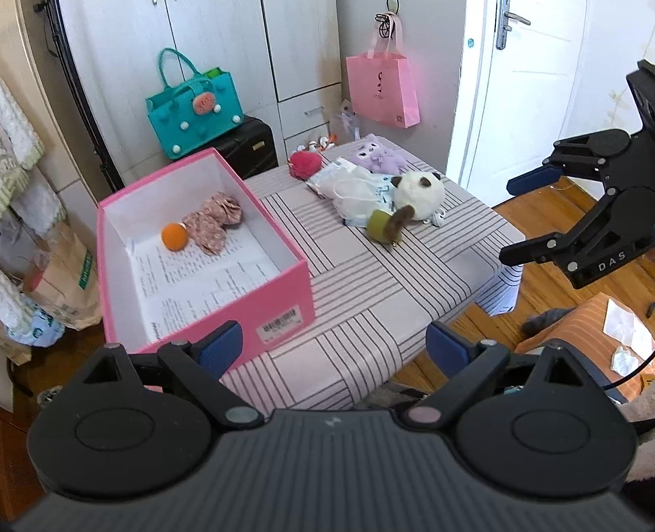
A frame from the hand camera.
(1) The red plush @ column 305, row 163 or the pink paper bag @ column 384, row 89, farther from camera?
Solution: the pink paper bag
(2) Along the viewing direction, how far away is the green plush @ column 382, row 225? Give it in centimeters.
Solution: ~40 cm
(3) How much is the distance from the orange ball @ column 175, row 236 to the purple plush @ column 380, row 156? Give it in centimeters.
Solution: ~36 cm
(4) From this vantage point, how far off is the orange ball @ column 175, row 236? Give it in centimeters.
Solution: ~43 cm
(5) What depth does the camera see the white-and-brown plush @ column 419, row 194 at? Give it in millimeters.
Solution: ~413 mm
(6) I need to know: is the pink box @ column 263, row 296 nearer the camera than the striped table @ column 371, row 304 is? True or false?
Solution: true
